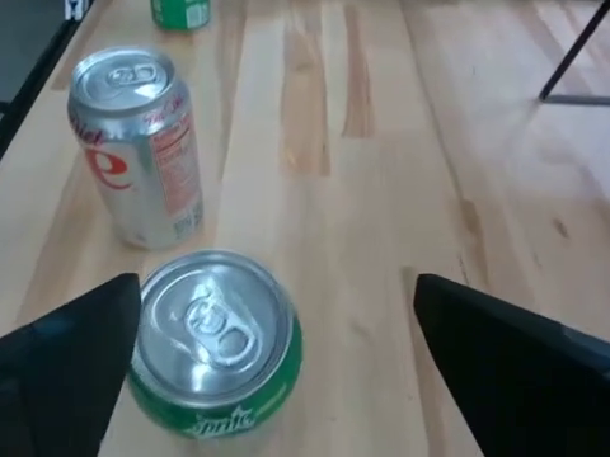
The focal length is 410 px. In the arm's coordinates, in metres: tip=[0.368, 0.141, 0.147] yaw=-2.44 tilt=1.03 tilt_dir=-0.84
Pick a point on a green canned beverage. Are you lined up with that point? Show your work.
Green canned beverage: at (214, 342)
Spot straight below the gripper: (284, 347)
Offset right in the picture ≈ -0.023 m
Offset up in the picture ≈ 0.001 m
Picture right, in the arm's axes = (cos(yaw), sin(yaw)) = (cos(-2.44), sin(-2.44)) = (-0.764, -0.645)
Picture up, in the arm's axes = (-sin(yaw), cos(yaw)) = (0.645, -0.764)
Move = offset right × picture right + offset up × picture up = -0.023 × (-0.764, -0.645) + 0.001 × (0.645, -0.764) = (0.018, 0.014) m
Target = tip + move = (0.368, 0.141) + (0.018, 0.014) = (0.386, 0.155) m
Length of the move = √(0.018² + 0.014²) = 0.023 m
Lined up (within 0.02 m)? 0.023 ≥ 0.02, so no
